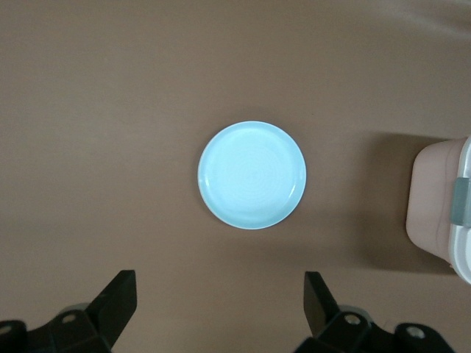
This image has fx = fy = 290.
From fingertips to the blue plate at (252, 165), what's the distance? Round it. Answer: Close to 0.35 m.
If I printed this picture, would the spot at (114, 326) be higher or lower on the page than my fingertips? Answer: The spot at (114, 326) is lower in the picture.
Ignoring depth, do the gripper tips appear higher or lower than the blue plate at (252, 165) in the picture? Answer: In the picture, the gripper tips appear lower than the blue plate at (252, 165).
